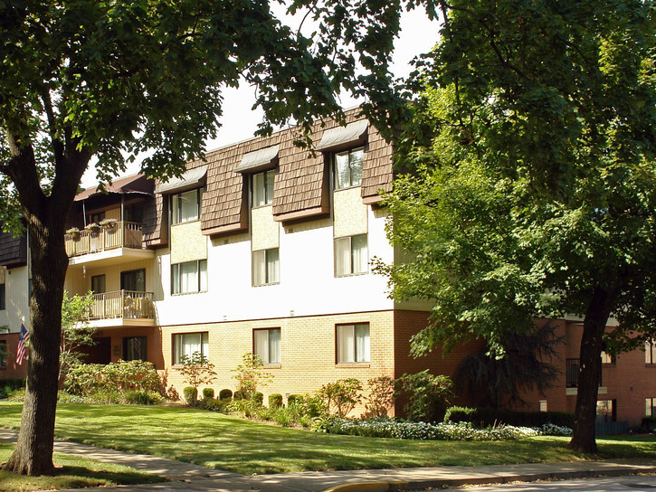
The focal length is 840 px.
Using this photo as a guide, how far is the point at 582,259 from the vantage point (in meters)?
18.6

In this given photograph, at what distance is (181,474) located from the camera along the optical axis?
14.0 metres

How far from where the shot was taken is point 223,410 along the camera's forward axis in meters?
28.6

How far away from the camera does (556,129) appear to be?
11609 mm

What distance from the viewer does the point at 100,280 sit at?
37.7m

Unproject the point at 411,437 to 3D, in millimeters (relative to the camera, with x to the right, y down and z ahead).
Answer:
(2170, 5061, 22762)

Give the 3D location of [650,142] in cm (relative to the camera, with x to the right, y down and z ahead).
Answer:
(469, -152, 1296)

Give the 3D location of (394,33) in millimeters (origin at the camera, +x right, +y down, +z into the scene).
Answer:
(894, -2874, 11578)

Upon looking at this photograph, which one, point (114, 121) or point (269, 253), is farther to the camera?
point (269, 253)

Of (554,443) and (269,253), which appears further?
(269,253)

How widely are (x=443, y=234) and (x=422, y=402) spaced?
6562mm

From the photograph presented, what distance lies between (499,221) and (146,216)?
18511 millimetres

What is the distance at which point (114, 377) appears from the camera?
3117cm

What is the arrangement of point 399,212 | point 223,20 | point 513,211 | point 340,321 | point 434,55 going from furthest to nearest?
point 340,321 → point 399,212 → point 513,211 → point 434,55 → point 223,20

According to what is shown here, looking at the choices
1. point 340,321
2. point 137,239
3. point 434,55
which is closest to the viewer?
point 434,55

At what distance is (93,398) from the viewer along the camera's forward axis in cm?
3126

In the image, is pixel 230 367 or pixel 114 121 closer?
pixel 114 121

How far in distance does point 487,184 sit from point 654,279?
409 centimetres

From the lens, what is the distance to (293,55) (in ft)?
33.3

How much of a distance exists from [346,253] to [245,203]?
508 centimetres

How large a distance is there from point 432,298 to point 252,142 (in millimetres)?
11327

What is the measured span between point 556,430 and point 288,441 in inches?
456

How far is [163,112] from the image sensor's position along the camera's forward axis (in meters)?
10.6
